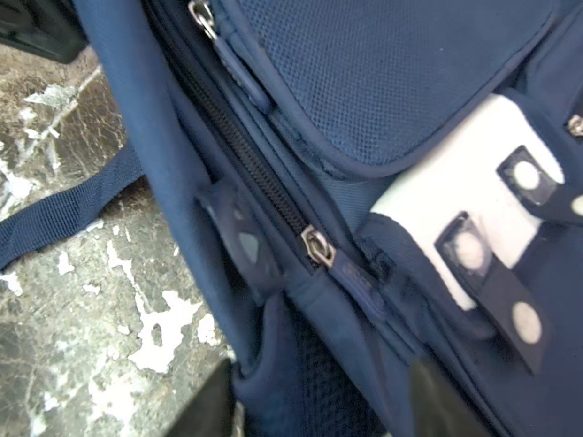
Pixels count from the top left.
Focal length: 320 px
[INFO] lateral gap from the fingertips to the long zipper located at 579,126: right by 14.2 cm
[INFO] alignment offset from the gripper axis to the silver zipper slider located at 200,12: left by 4.0 cm / up by 8.5 cm
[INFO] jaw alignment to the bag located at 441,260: right by 4.8 cm / up by 0.4 cm
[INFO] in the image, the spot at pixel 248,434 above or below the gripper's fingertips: below
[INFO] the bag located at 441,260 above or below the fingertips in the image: above
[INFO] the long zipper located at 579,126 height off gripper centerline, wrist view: up by 3.1 cm
